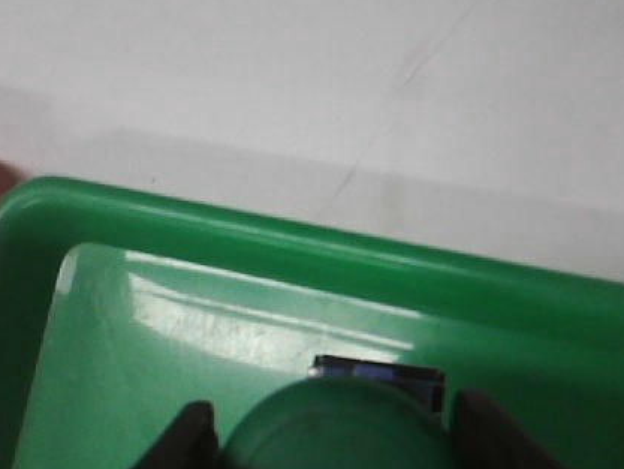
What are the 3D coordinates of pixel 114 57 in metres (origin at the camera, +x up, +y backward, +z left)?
(0.069, -0.293, 0.077)

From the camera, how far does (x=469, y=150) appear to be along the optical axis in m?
0.257

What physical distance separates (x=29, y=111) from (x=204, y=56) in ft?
0.244

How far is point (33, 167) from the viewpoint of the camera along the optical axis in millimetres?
293

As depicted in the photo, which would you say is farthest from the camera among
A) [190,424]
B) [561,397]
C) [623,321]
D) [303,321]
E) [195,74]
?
[195,74]

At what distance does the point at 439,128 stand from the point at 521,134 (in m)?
0.028

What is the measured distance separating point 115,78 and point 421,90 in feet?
0.390

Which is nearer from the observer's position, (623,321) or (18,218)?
(623,321)

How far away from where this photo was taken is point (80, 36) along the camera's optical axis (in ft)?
0.976

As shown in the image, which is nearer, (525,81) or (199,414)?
(199,414)

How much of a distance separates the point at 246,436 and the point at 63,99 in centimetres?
22.5

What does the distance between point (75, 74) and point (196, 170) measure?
65mm

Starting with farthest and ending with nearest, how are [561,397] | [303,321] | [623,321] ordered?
[303,321]
[561,397]
[623,321]

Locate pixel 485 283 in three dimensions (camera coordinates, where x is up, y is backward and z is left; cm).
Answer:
(-1.5, -22.4, -5.3)

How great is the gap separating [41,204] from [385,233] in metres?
0.121

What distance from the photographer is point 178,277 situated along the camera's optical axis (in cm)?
27.3

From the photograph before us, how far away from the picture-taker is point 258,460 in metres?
0.102

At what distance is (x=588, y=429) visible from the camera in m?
0.237

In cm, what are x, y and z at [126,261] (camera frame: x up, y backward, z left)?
(-1.0, -27.8, 6.9)

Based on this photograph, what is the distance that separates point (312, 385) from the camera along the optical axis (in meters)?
0.107

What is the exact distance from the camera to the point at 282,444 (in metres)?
0.102

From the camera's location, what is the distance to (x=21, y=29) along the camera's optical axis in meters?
0.304
